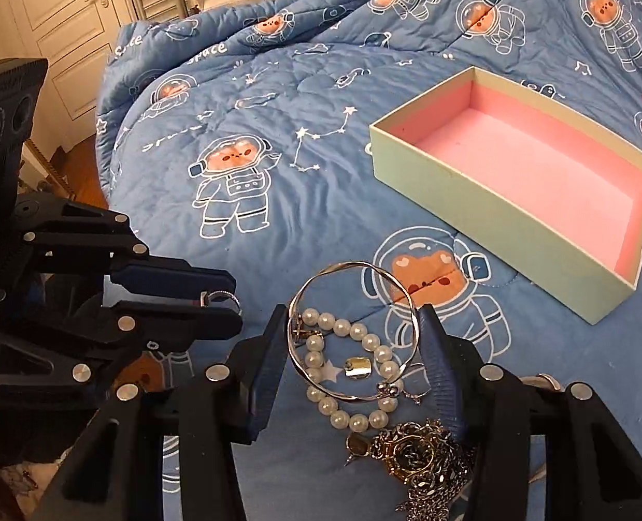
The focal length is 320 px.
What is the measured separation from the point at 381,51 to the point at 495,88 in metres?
0.22

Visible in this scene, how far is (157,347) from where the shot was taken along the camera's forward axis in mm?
109

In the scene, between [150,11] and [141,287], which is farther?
[150,11]

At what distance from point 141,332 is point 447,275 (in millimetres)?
167

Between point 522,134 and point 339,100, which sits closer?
point 522,134

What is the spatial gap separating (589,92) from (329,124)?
13.48 inches

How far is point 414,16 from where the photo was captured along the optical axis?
34.0 centimetres

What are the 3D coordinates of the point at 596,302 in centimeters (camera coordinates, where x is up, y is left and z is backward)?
(-2.9, -15.3, -12.9)

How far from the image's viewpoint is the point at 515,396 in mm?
63

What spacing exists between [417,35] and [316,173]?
0.30 metres

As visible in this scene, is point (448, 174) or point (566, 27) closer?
point (448, 174)

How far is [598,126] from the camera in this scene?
0.552 feet

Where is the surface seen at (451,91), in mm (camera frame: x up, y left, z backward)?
(149, -113, -236)

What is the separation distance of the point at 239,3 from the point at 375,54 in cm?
104.4

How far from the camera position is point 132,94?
0.42 m

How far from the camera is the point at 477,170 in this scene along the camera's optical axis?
225 millimetres

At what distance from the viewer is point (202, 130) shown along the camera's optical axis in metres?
0.32

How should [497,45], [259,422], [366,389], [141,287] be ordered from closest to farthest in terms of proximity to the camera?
[259,422] → [141,287] → [366,389] → [497,45]

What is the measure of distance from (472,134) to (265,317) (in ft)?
0.77

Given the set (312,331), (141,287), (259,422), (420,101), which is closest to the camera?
(259,422)

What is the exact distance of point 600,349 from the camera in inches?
5.10

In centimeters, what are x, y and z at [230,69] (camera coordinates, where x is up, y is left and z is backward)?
(29.0, 14.7, -41.5)

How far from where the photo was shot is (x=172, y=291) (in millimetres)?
140
